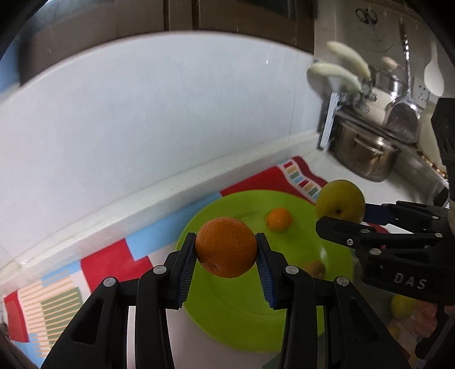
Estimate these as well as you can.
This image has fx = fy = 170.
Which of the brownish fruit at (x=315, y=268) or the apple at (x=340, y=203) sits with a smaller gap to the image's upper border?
the apple
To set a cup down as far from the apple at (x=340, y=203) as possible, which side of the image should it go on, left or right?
left
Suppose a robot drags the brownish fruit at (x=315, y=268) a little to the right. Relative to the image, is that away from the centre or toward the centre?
away from the centre
